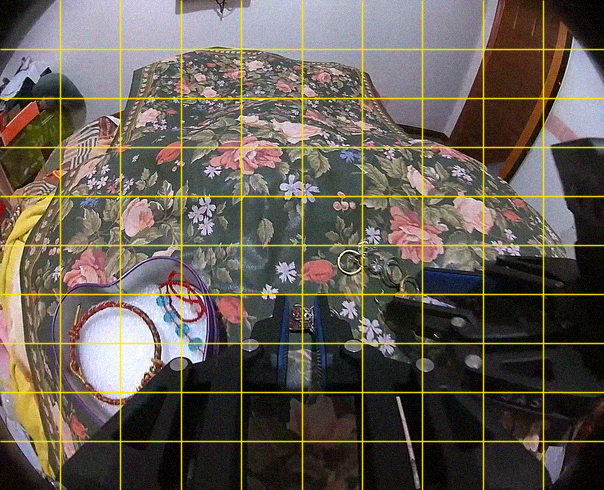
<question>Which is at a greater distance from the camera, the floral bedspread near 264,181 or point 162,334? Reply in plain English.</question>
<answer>Farther: the floral bedspread near 264,181</answer>
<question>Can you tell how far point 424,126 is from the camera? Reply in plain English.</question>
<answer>Point 424,126 sits about 69.7in away.</answer>
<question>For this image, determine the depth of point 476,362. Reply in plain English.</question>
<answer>Somewhere near 2.4in.</answer>
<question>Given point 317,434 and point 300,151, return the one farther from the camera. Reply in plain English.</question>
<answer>It's point 300,151.</answer>
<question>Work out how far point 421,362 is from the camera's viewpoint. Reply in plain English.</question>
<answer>About 2.6in.</answer>
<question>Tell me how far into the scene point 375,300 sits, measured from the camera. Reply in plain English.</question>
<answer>Maybe 5.8in.</answer>
